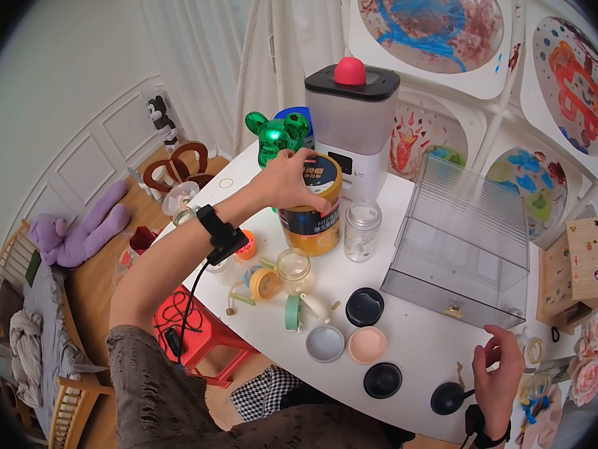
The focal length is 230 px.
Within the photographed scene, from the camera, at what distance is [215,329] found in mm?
708

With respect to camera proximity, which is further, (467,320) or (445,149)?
(445,149)

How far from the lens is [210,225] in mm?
264

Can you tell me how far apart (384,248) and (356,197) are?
146 millimetres

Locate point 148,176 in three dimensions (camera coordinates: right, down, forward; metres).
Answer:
(-0.883, -0.279, 1.112)

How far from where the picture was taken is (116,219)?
5.044 ft

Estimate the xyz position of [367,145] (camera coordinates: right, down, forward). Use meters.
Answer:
(0.149, -0.173, 0.463)

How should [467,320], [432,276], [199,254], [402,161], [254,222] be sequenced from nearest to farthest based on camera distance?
[199,254] → [467,320] → [432,276] → [254,222] → [402,161]

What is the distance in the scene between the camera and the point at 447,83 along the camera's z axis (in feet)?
1.36

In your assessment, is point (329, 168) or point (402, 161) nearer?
point (329, 168)

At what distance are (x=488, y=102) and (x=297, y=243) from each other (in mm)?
629

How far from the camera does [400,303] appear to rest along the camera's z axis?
0.43 metres

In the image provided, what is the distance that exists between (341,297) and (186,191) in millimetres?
946

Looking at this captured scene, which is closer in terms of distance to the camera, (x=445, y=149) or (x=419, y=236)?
(x=419, y=236)

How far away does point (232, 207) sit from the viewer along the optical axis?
271 mm

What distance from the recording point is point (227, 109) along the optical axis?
142.3 centimetres

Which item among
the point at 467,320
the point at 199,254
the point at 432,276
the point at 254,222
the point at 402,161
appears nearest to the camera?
the point at 199,254

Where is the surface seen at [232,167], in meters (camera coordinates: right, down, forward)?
(-0.228, -0.195, 0.742)

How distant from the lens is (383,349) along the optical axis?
0.37 m

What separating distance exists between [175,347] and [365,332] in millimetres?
679

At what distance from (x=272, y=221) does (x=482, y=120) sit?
2.234 feet

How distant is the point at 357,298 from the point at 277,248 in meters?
0.23

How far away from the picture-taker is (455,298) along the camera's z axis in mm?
350
